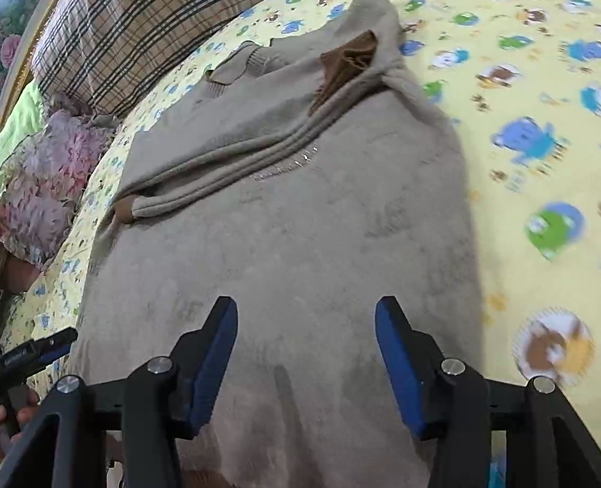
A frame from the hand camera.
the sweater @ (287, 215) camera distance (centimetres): 24.0
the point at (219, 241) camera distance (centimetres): 27.2
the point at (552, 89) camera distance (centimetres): 13.6
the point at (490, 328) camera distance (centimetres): 11.1
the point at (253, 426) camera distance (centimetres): 16.2
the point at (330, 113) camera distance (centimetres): 25.7
